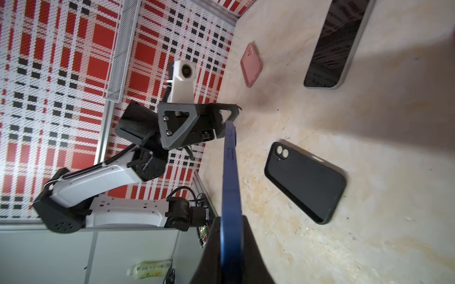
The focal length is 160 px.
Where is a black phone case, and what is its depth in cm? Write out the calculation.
Position in the image: (301, 175)
Edge pixels: (292, 200), (312, 158)
Apparent span = √((312 - 292)² + (200 - 158)²) = 47 px
True span ≈ 7.5 cm
Depth = focal length × true span / apparent span = 160 × 7.5 / 47 = 25.5 cm
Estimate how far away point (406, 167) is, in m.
0.161
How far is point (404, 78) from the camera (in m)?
0.176
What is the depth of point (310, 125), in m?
0.273
